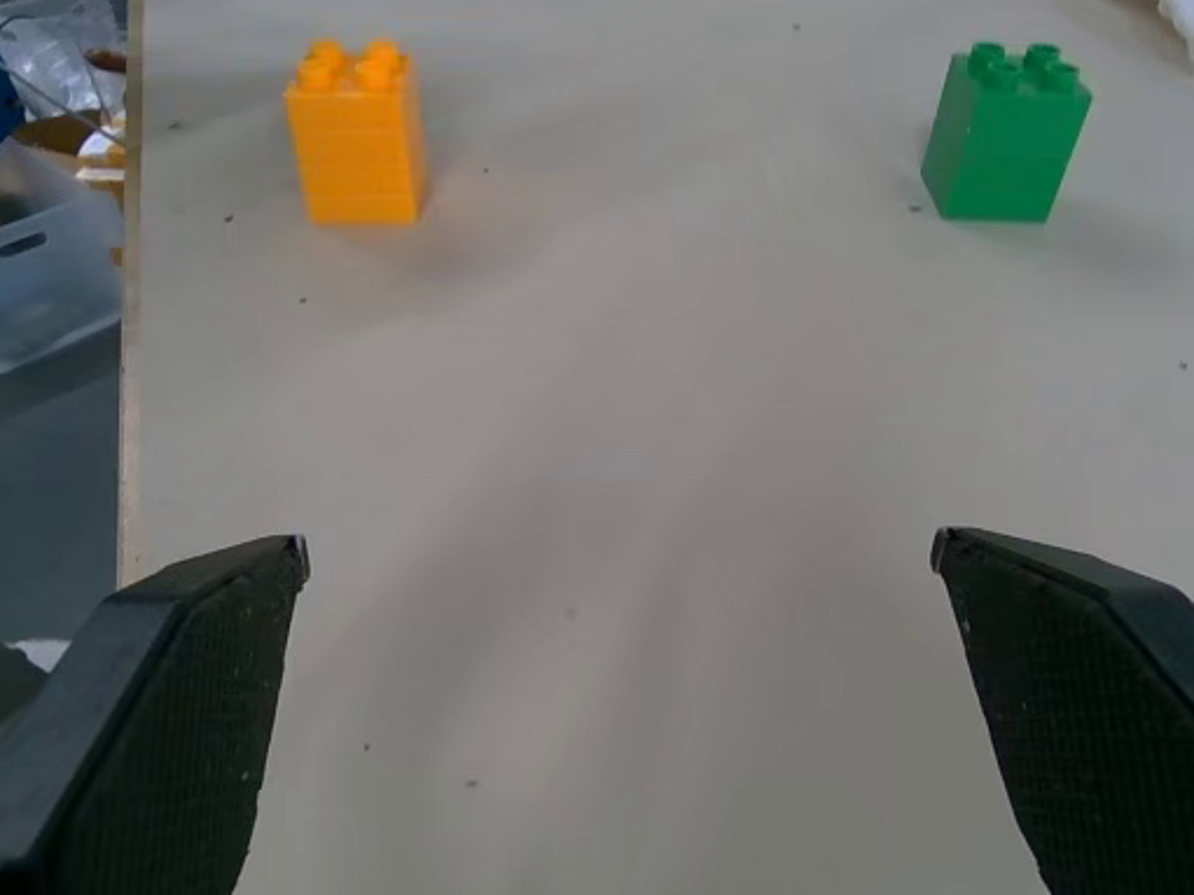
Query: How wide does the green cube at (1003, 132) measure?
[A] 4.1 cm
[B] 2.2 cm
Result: A
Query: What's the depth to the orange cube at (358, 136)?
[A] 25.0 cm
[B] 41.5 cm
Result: A
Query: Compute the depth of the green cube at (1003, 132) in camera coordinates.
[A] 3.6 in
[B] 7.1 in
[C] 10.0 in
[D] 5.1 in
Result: C
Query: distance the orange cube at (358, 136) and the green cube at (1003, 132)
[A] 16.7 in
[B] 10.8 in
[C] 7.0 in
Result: C
